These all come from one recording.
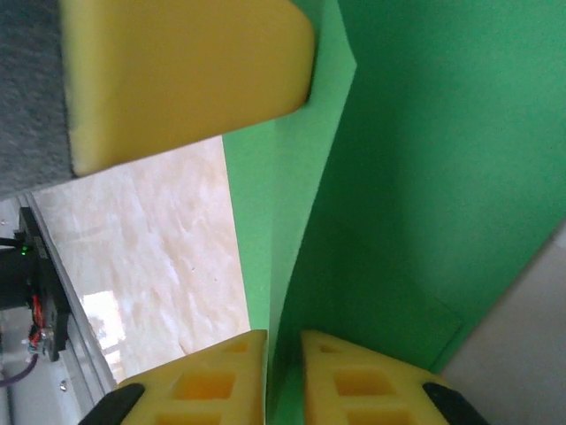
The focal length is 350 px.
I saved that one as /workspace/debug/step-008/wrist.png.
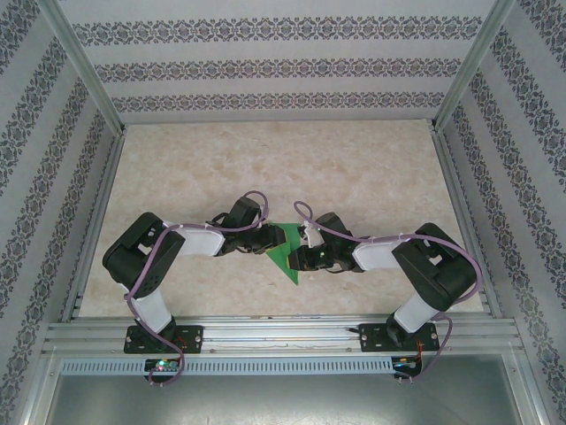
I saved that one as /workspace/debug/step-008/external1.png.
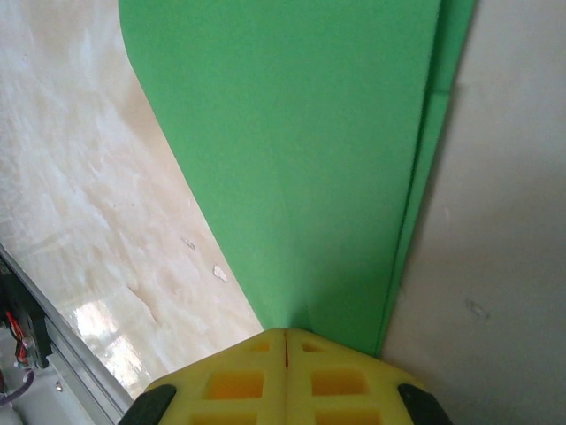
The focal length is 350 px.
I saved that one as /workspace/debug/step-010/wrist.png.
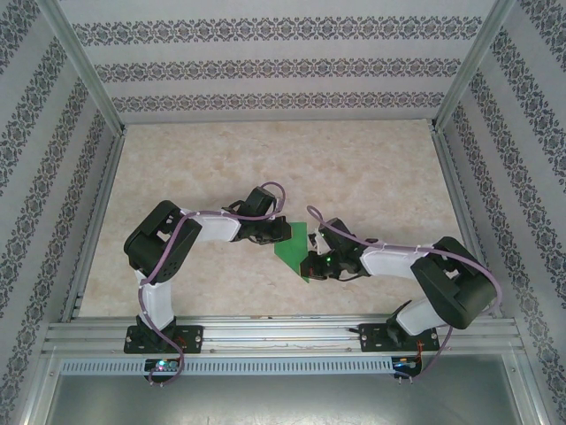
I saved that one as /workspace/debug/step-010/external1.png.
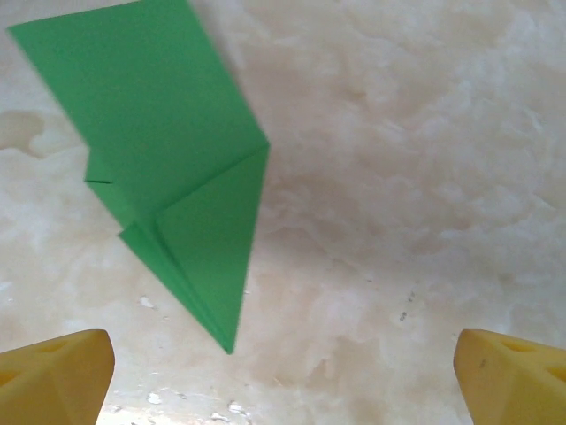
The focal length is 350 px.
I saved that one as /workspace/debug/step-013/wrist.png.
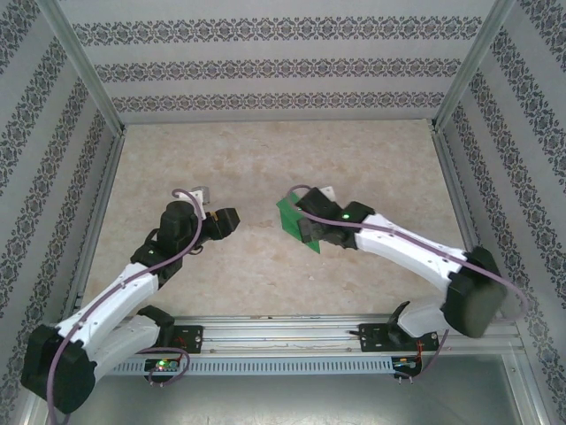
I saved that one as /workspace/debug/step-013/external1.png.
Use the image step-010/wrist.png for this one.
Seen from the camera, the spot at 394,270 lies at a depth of 6.8 centimetres.
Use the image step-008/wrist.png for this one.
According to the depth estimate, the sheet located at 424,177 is 7.0 centimetres from the camera.
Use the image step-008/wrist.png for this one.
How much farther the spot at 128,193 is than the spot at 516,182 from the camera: 13.1 centimetres.
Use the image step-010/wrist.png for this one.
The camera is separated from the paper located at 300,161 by 7.6 centimetres.
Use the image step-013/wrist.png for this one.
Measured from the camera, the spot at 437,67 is 25.7 centimetres away.
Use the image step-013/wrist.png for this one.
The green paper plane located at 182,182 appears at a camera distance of 19.2 centimetres.
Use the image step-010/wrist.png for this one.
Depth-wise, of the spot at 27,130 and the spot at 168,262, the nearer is the spot at 168,262.
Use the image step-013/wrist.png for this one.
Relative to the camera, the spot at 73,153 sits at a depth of 20.7 centimetres.
